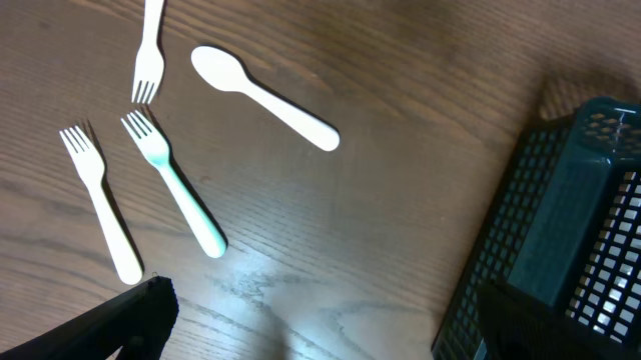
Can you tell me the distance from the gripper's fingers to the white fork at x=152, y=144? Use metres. 0.283
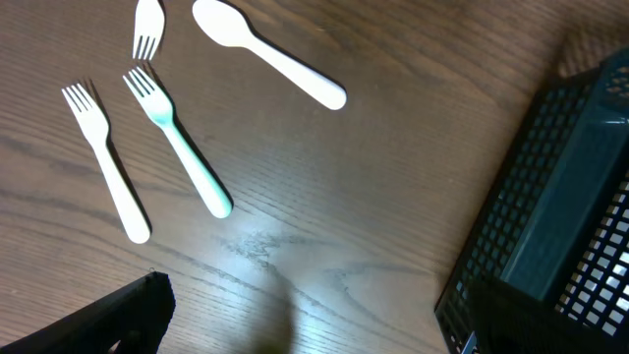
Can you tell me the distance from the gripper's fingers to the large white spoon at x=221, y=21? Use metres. 0.279
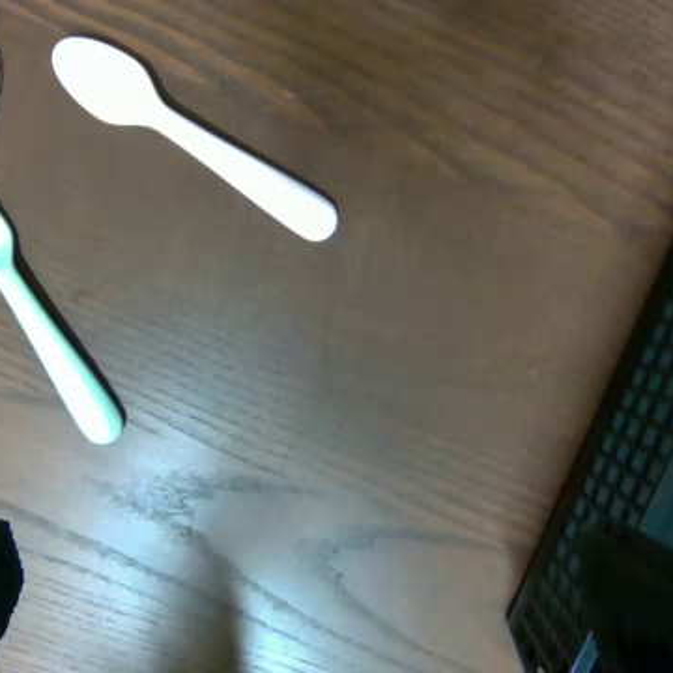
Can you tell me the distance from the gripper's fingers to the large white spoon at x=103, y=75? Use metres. 0.278
